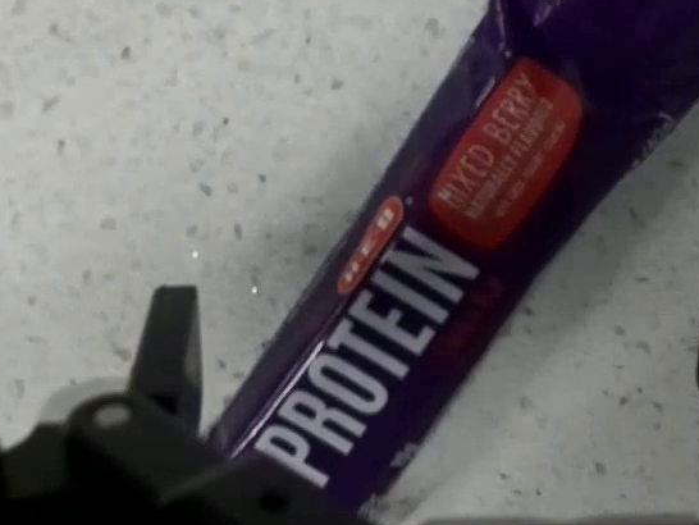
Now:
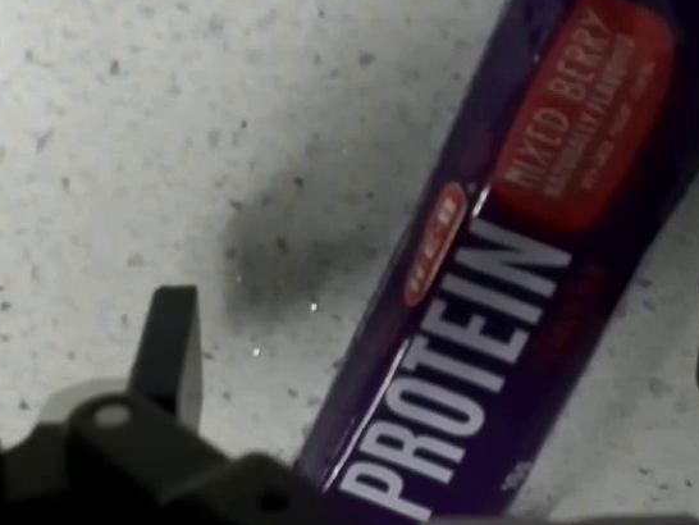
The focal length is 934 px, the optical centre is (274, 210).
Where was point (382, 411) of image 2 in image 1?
[303, 382]
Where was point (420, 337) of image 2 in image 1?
[346, 321]
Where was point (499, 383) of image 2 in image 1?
[404, 371]
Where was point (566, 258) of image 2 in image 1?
[475, 271]
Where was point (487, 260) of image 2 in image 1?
[411, 263]
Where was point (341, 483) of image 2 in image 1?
[256, 442]
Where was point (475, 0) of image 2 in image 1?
[433, 53]
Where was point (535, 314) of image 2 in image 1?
[443, 315]
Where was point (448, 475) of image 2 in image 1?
[348, 447]
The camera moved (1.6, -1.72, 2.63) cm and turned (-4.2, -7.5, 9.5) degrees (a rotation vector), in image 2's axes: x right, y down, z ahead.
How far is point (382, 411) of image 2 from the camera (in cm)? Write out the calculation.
Match in image 1: (303, 382)
Lens distortion: small
Without the rotation = (303, 382) rotated by (4.2, 7.5, -9.5) degrees = (448, 297)
Disparity in y = 297 - 411 = -114 px
Pixels from centre = 297 - 210 = 87 px
Depth = (focal length × move down - pixels from centre × move ahead) / disparity = (934 × (-1.72) - 87 × 2.63) / (-114) = (-1606.48 - 228.81) / (-114) = -1835.29 / (-114) = 16.1 cm
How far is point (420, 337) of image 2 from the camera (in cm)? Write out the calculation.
Match in image 1: (346, 321)
Lens distortion: small
Without the rotation = (346, 321) rotated by (4.2, 7.5, -9.5) degrees = (482, 230)
Disparity in y = 230 - 337 = -107 px
Pixels from centre = 230 - 210 = 20 px
Depth = (focal length × move down - pixels from centre × move ahead) / disparity = (934 × (-1.72) - 20 × 2.63) / (-107) = (-1606.48 - 52.6) / (-107) = -1659.08 / (-107) = 15.5 cm
